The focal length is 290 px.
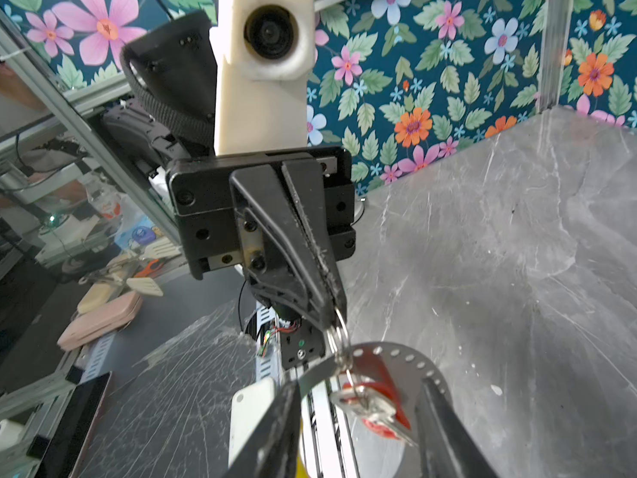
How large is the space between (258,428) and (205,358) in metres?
0.542

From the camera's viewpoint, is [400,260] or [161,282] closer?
[400,260]

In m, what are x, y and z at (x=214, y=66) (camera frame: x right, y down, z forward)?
(-0.066, -0.105, 0.195)

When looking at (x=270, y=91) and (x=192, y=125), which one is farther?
(x=192, y=125)

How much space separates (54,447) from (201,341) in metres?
0.251

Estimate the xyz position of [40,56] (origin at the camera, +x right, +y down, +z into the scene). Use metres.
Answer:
(-0.466, -0.292, 0.552)

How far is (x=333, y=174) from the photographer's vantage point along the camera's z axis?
18.5 cm

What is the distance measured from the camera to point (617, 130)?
0.528m

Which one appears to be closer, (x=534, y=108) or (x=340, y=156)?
(x=340, y=156)

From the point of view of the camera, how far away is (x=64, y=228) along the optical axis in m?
1.121

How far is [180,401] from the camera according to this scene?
516 millimetres

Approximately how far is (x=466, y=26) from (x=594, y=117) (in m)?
0.357

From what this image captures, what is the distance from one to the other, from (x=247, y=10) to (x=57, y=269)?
1376 millimetres

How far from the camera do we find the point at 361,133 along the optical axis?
2.333 ft

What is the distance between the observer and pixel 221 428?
45.4cm

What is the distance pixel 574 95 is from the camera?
2.077 ft

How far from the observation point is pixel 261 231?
151mm
